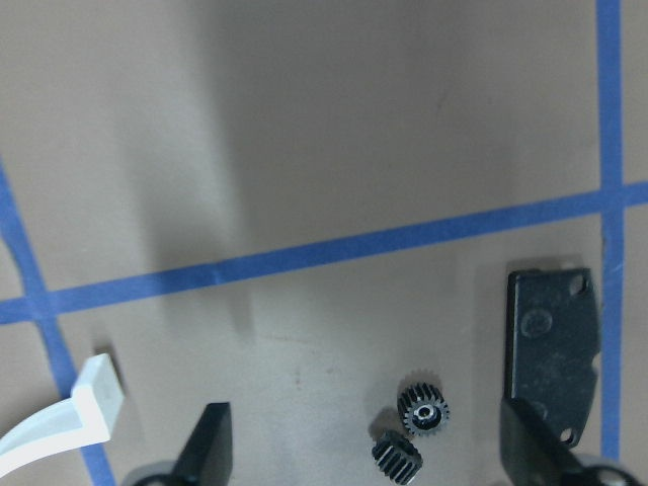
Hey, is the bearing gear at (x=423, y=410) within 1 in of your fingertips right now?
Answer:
nope
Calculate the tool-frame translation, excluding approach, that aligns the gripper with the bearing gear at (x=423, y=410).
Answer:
right: 1.2 in and down: 1.0 in
